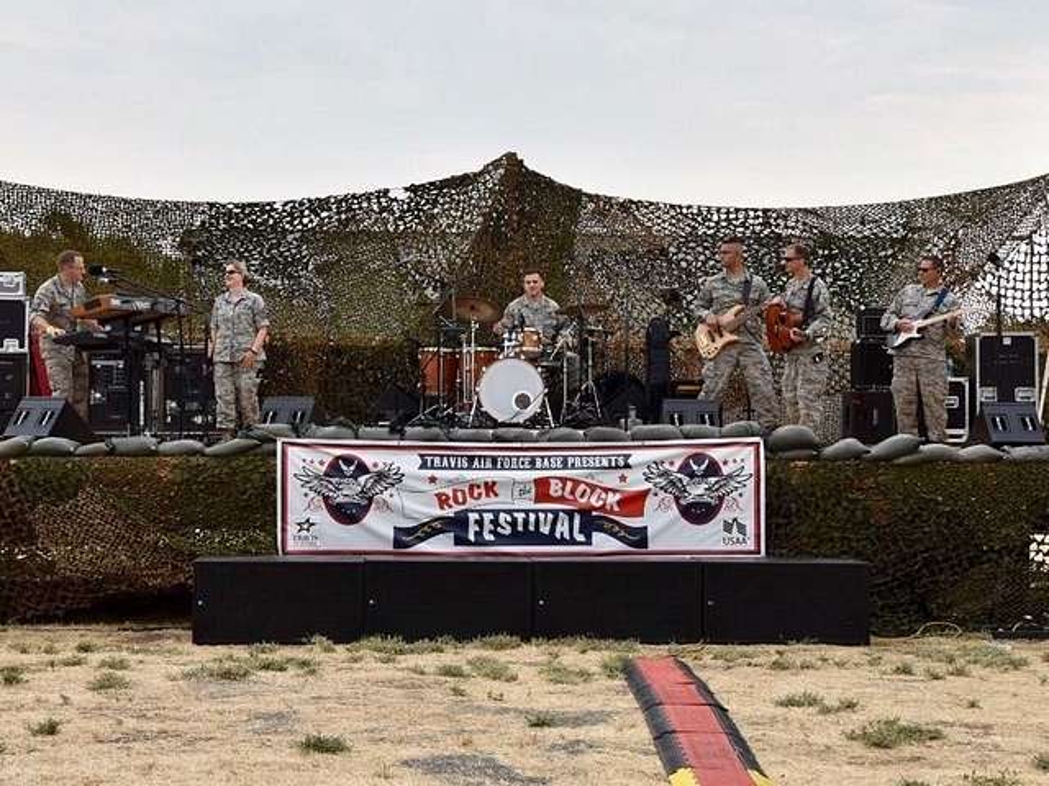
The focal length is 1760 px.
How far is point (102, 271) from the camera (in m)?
12.969
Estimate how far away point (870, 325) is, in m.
16.625
